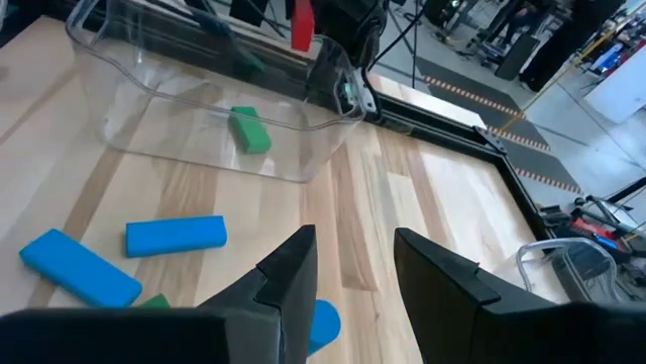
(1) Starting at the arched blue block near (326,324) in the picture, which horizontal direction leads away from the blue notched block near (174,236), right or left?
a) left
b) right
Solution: b)
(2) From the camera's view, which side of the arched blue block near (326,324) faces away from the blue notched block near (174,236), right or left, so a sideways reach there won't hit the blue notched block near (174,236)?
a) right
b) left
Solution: a)
